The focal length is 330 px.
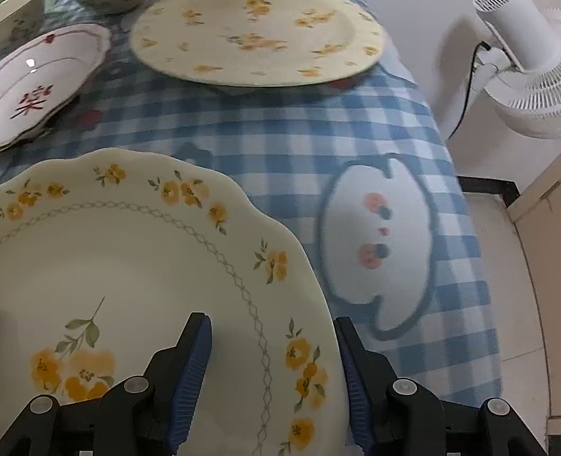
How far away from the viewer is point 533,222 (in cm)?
94.8

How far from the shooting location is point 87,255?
136 millimetres

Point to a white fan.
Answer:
(542,63)

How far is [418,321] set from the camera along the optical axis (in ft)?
0.50

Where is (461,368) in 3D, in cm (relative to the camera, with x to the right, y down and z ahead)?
(9.6, 7.3, 14.2)

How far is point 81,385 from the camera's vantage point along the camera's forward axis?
0.10m

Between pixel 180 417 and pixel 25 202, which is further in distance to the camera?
pixel 25 202

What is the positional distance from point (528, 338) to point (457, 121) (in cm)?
85.7

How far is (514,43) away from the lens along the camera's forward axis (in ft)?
1.16

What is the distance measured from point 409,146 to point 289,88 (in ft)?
0.31

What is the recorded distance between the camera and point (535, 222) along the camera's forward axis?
36.93 inches

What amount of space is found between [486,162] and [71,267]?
117.8 cm

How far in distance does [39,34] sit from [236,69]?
0.35m

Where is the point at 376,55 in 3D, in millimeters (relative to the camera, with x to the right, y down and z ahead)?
(70, -126, 207)

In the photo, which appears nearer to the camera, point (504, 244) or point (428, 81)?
point (428, 81)

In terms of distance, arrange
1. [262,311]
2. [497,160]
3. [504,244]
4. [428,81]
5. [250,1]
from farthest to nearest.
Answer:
[504,244], [497,160], [428,81], [250,1], [262,311]

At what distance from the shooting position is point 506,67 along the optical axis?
41.0 cm

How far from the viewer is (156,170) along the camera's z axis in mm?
144
